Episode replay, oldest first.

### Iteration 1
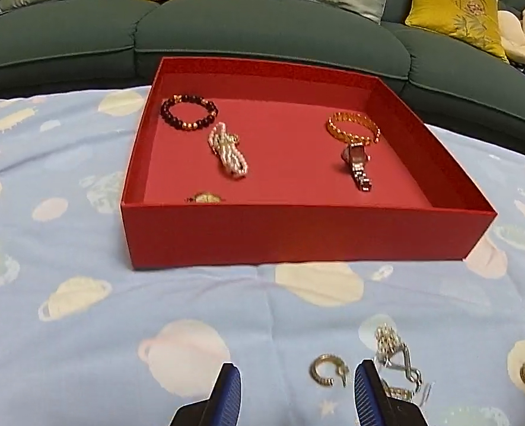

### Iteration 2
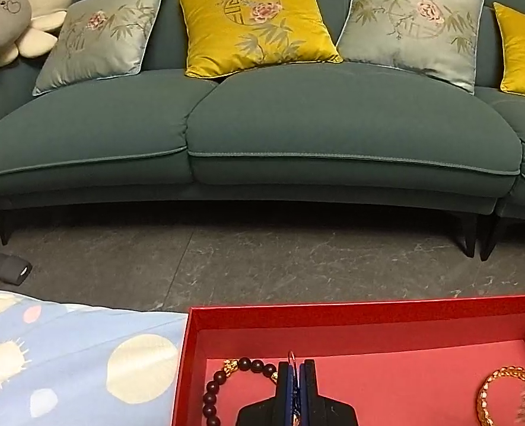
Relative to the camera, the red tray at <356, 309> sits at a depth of 19.4 centimeters.
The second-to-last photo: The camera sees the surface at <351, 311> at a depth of 20.0 centimeters.
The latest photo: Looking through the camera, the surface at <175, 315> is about 25.3 centimeters away.
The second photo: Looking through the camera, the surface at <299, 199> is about 78.1 centimeters away.
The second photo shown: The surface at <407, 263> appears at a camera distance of 85.1 centimeters.
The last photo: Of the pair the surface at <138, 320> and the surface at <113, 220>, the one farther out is the surface at <113, 220>.
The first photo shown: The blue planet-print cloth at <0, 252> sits 20.1 centimeters from the camera.
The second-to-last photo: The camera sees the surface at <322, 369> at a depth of 17.2 centimeters.
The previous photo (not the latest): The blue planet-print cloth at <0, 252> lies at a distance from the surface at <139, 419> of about 15.2 centimeters.
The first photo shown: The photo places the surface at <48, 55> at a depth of 76.5 centimeters.
